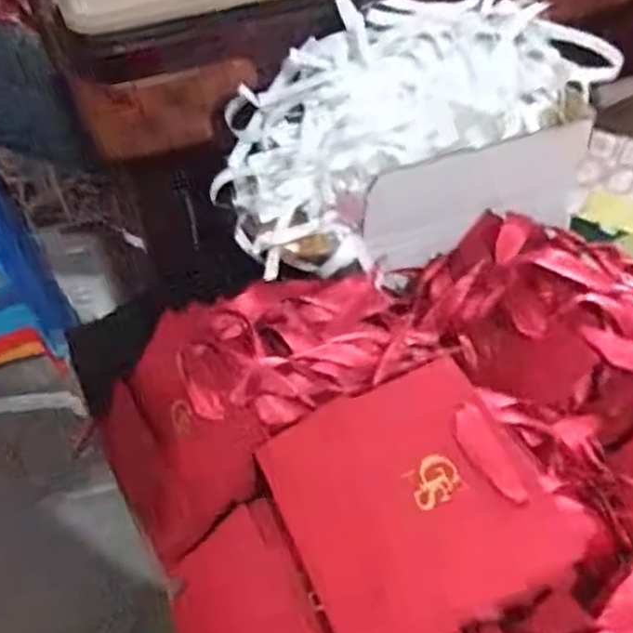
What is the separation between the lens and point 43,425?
1.127 m

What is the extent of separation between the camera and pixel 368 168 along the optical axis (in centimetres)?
48.1

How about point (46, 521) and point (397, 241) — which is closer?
point (397, 241)

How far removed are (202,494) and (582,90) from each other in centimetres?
42.4

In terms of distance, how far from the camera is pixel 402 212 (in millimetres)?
534

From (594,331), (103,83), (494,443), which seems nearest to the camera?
(494,443)

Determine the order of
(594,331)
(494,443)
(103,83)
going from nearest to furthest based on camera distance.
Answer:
(494,443)
(594,331)
(103,83)

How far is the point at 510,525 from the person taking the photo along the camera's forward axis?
377 mm

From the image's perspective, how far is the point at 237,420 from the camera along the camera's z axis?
44.8cm

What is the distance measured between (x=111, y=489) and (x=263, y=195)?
2.303 feet

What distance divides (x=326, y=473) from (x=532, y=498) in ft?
0.384

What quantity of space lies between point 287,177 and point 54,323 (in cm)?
72.9

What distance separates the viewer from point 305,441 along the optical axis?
16.01 inches

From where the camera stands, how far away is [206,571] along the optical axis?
1.441ft

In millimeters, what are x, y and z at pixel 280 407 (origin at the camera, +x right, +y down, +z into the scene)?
(-24, 61, 445)

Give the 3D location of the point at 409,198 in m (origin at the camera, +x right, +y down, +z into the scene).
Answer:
(0.072, -0.091, 0.521)

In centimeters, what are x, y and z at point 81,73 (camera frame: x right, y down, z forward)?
(-18.5, -19.1, 51.5)

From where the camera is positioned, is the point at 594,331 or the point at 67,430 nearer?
the point at 594,331

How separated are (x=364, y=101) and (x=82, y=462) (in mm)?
819

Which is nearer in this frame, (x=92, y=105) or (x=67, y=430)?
(x=92, y=105)

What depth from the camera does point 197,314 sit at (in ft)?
1.652

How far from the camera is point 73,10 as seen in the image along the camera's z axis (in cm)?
48.4

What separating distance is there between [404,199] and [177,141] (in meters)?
0.210
